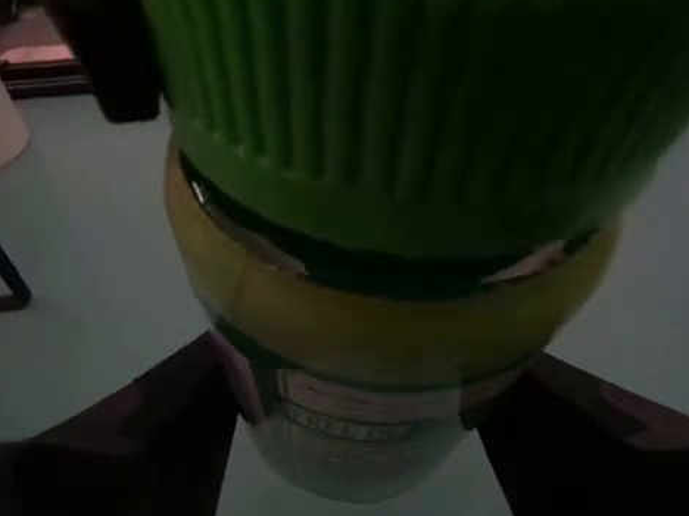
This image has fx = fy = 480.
The surface at (x=198, y=374) is at a depth of 77 mm.
In camera coordinates, the surface at (x=33, y=113) has a depth of 438 mm.
From the lens, the surface at (x=205, y=390) is about 76 mm away.
The surface at (x=585, y=384) lies at roughly 76 mm from the camera.
The camera sees the surface at (x=50, y=294) at a depth of 263 mm.
From where the picture was taken, the surface at (x=181, y=388) is about 71 mm away.
